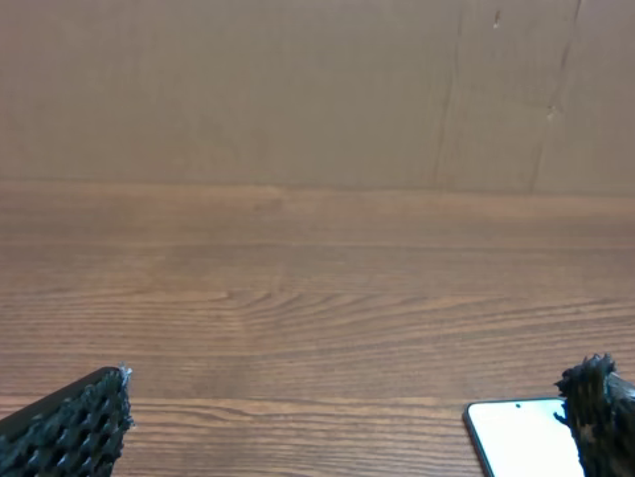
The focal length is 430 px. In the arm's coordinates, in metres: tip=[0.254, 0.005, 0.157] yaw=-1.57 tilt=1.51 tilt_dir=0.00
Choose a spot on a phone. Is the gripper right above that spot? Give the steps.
Phone: pixel (524, 441)
Spot straight below the gripper: below the image
Offset right in the image: about 0.130 m
Offset up in the image: about 0.108 m
Image right, in the arm's axes = (cos(yaw), sin(yaw)) = (cos(-1.57), sin(-1.57)) = (0.001, -1.000)
Image up, in the arm's axes = (-sin(yaw), cos(yaw)) = (1.000, 0.001)
Move = offset right * image right + offset up * image up = 0.130 * (0.001, -1.000) + 0.108 * (1.000, 0.001) = (0.108, -0.130) m
New position = tip + move = (0.254, 0.005) + (0.108, -0.130) = (0.362, -0.125) m
Distance to move = sqrt(0.108^2 + (-0.130)^2) = 0.169 m
Lined up (within 0.02 m)? 0.169 >= 0.02, so no
